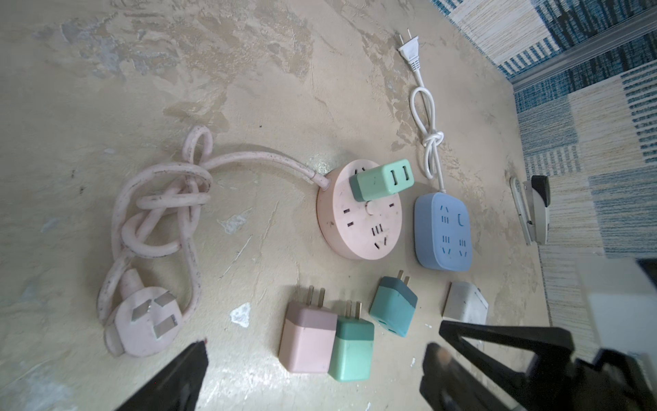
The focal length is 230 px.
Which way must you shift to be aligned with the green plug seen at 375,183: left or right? I'm going with right.
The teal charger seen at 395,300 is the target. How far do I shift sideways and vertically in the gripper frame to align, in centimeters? The in-plane displacement from the gripper axis to the teal charger seen at 395,300 amounts to 8.8 centimeters right and 11.5 centimeters down.
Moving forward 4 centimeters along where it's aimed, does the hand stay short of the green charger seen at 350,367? Yes.
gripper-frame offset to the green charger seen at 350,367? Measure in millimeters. Measured from the fingertips in the gripper frame, the green charger seen at 350,367 lies 32 millimeters right, 130 millimeters down and 58 millimeters forward.
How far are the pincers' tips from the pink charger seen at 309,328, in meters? Something like 0.107 meters.
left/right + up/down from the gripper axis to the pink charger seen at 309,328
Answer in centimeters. The alignment correction needed for the pink charger seen at 309,328 in the gripper's frame is 0.4 centimeters left and 8.6 centimeters down.
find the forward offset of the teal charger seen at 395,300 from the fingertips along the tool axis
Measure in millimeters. Estimated 113 millimeters.
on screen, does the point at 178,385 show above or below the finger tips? The point at 178,385 appears below the finger tips in the image.
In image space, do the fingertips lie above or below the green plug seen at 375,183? In the photo, the fingertips are below the green plug seen at 375,183.
